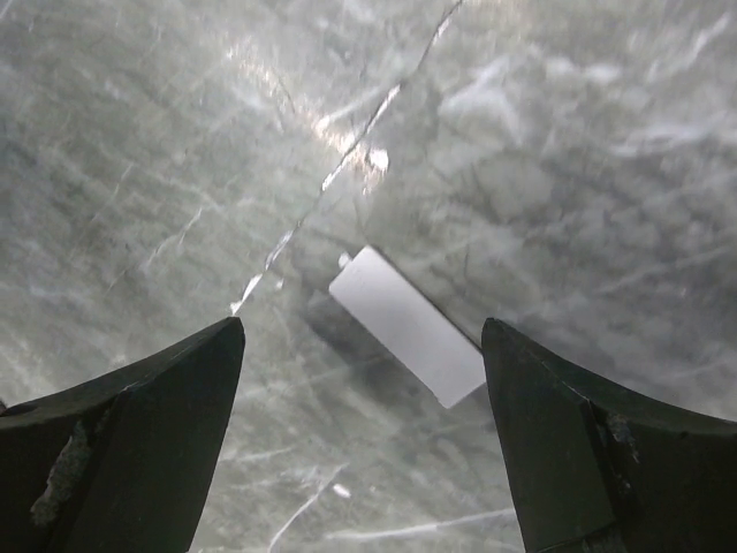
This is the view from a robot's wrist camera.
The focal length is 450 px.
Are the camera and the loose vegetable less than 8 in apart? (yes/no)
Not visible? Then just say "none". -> none
The point at <542, 110> closer than 10 in to the lens? (yes/no) -> yes
quick check: the point at <190, 409> or the point at <218, 181> closer to cam? Use a full sentence. -> Out of the point at <190, 409> and the point at <218, 181>, closest to the camera is the point at <190, 409>.
